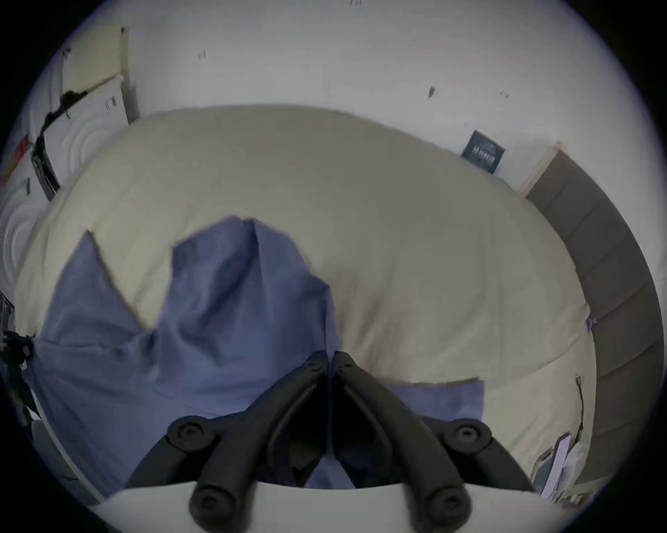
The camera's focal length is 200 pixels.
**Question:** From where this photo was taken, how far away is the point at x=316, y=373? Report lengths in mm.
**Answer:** Approximately 86 mm

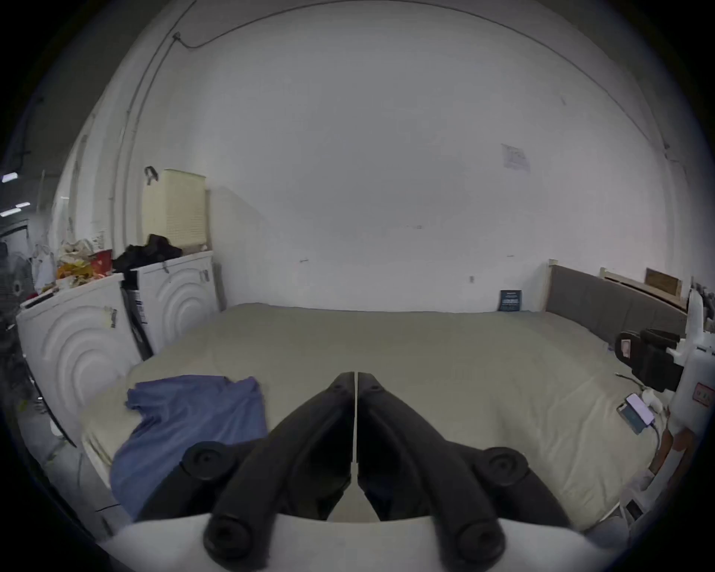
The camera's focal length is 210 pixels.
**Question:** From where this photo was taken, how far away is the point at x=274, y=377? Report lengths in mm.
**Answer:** Approximately 566 mm

